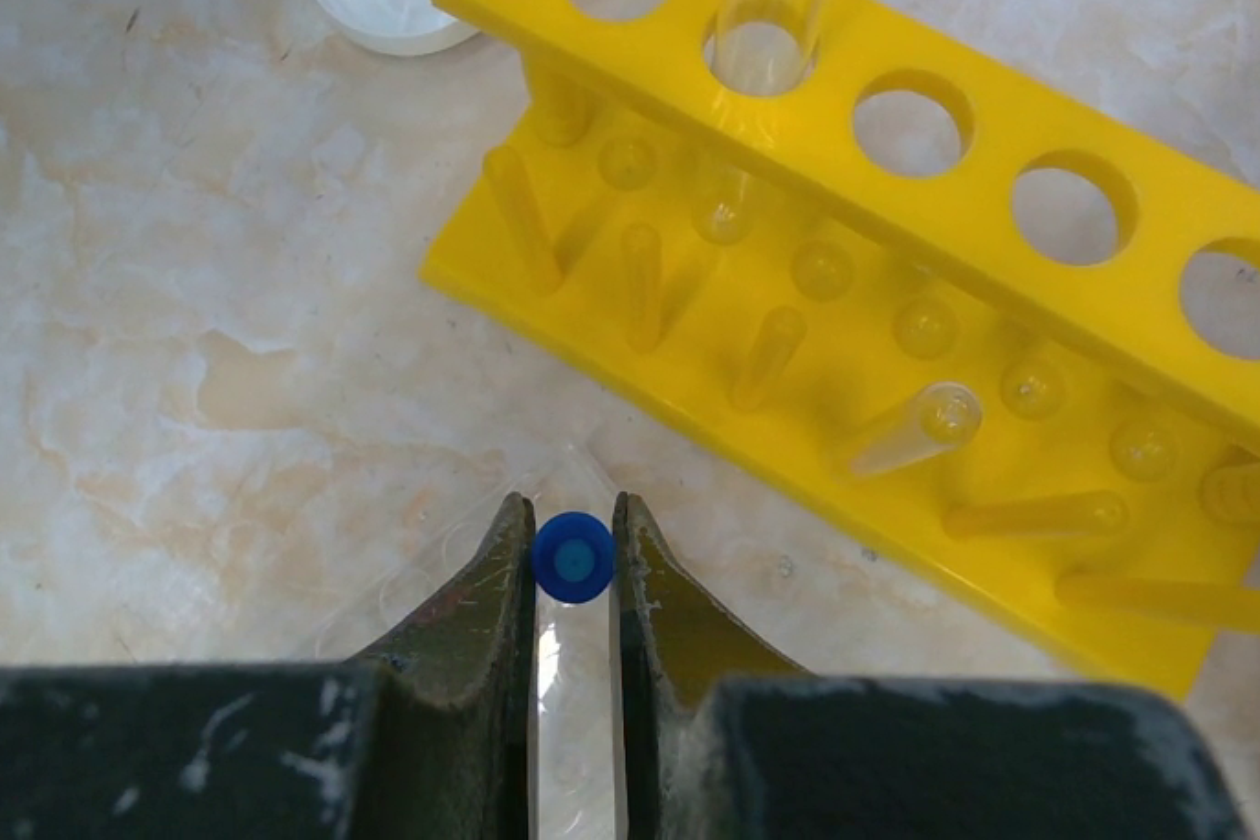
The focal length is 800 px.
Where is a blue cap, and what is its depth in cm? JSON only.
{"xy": [569, 554], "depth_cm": 11.8}
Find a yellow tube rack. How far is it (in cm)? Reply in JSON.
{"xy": [1158, 444], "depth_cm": 20.5}
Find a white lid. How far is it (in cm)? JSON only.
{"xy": [408, 24], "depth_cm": 24.3}
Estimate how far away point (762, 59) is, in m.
0.150
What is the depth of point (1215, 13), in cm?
24.2
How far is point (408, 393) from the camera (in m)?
0.234
